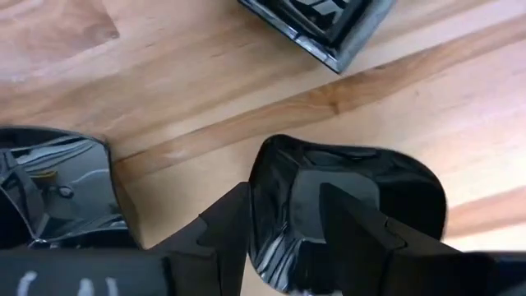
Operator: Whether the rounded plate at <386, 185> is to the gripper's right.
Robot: Yep
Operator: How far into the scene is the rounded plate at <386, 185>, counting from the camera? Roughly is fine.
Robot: 4 inches
